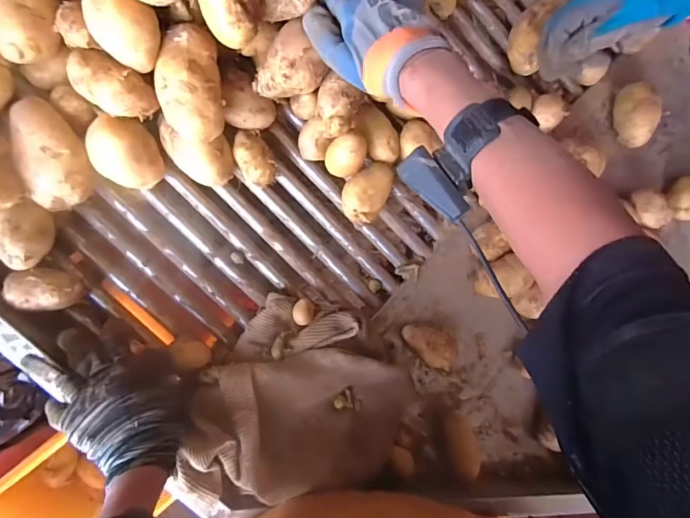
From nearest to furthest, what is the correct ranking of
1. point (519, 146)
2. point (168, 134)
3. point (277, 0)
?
point (519, 146), point (277, 0), point (168, 134)

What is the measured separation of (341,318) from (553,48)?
14.60 inches

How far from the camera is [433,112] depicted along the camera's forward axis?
0.346 m

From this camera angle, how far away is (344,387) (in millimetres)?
477

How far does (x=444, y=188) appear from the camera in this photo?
345mm

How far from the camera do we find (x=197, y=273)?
48.9 cm

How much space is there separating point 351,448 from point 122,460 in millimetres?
236

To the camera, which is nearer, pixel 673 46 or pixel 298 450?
pixel 298 450

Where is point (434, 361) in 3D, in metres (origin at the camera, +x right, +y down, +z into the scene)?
(0.110, 0.127, 0.512)

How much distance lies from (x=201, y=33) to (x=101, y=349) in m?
0.329

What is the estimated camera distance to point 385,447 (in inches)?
19.95

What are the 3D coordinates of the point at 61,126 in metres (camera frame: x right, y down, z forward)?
(-0.279, -0.130, 0.406)

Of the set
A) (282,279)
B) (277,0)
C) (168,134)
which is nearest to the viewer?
(277,0)

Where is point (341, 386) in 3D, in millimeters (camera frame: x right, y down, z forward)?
(-3, 146, 476)

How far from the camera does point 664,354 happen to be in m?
0.212

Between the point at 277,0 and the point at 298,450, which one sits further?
the point at 298,450

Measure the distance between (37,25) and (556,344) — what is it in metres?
0.504

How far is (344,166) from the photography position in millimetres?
469

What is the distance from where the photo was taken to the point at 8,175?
395 mm

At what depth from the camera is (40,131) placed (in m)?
0.395

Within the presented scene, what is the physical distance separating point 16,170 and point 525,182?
1.505ft

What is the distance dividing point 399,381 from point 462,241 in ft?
0.640

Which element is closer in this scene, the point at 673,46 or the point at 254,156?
the point at 254,156
